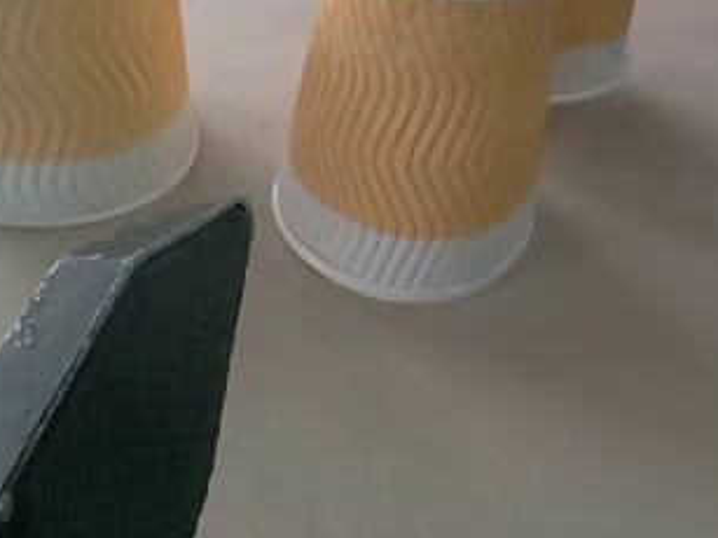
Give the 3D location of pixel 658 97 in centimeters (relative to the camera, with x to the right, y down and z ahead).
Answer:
(10.7, -6.1, 31.9)

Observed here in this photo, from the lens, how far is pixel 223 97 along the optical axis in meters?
0.288

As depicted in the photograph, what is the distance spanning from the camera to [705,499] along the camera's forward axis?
0.658 feet

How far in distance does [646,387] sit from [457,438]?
0.168 ft

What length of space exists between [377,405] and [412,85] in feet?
0.235

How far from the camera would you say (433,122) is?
0.206 metres

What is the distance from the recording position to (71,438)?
67 mm

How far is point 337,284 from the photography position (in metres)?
0.238

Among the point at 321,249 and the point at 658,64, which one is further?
the point at 658,64

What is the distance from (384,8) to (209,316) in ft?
0.402

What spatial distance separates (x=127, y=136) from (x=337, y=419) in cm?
8.8

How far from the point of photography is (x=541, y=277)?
0.247m

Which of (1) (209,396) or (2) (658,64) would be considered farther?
(2) (658,64)

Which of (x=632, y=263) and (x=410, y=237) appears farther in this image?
(x=632, y=263)

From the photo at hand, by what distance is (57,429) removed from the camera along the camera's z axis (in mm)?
65

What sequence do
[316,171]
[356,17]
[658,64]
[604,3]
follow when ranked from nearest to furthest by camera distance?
[356,17] < [316,171] < [604,3] < [658,64]

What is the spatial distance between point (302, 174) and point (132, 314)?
0.162 meters

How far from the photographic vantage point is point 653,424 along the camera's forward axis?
215 millimetres

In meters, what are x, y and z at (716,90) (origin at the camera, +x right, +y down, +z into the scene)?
(0.133, -0.066, 0.328)

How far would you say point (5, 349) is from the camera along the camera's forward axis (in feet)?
0.232

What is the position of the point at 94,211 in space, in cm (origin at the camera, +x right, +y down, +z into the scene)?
(-6.5, -1.5, 24.3)

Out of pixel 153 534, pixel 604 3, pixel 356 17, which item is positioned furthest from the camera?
pixel 604 3
